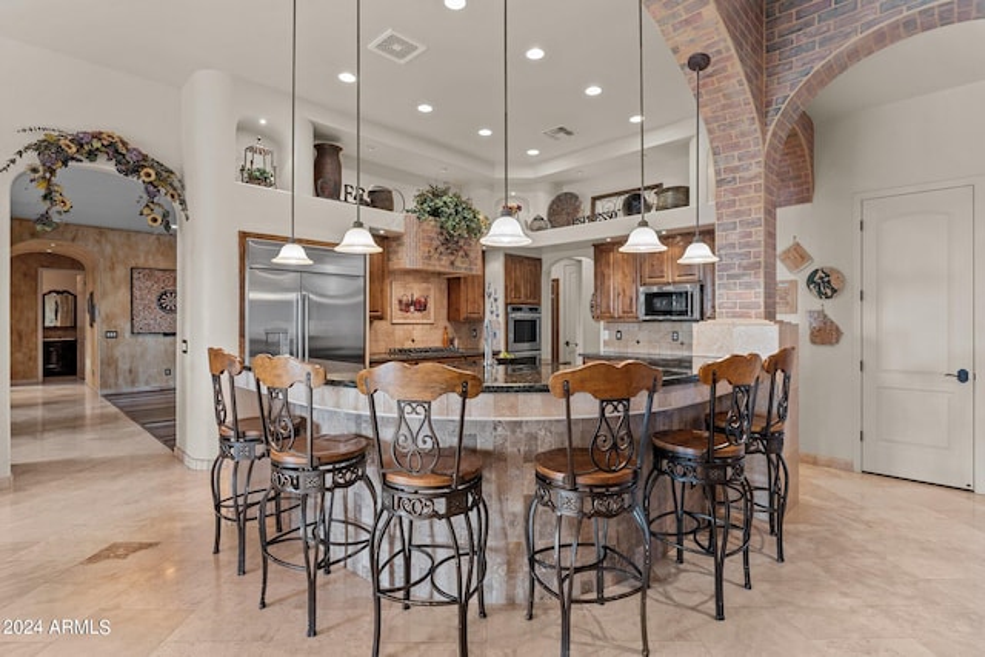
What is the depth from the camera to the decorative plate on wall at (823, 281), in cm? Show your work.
Opposite edges: (805, 283), (845, 283)
Actual span across the line of sight ≈ 35.5 cm
Span in pixels = 845 - 805 = 40 px
Focal length ≈ 520 px
Distance = focal length * actual span / span in pixels = 520 * 35.5 / 40 = 461.5 cm
